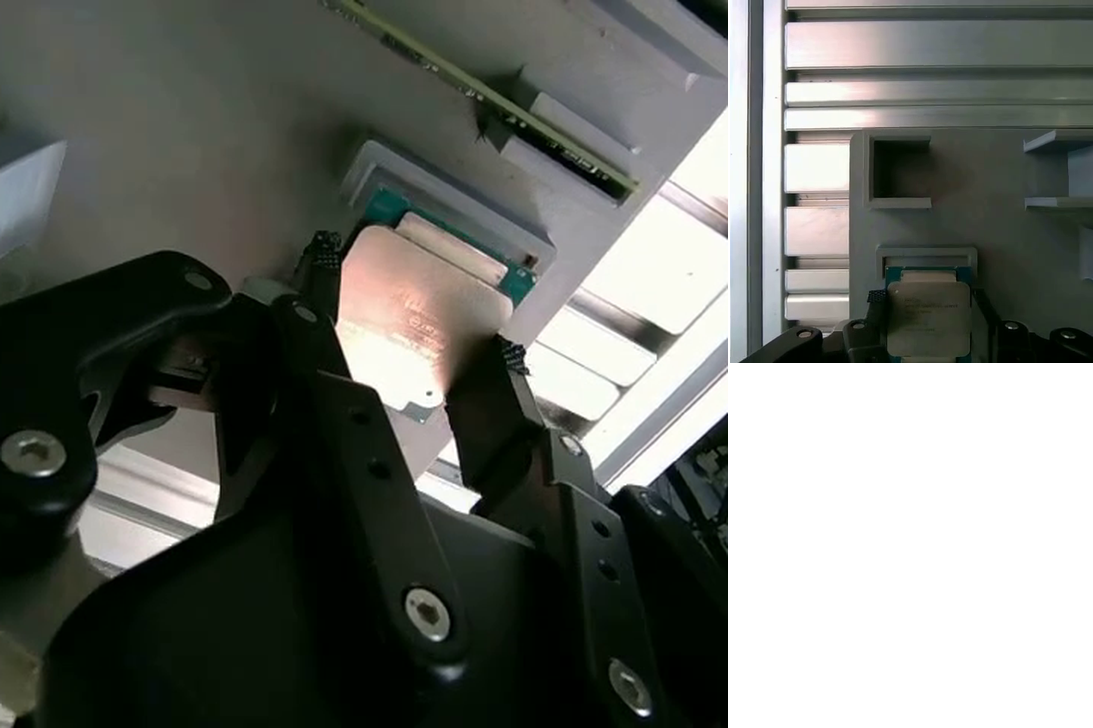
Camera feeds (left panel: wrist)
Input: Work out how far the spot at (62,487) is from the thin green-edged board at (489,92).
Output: 0.110 m or so.
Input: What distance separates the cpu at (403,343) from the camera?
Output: About 0.149 m.
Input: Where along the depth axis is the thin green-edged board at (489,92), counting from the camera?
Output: It's roughly 0.125 m from the lens.
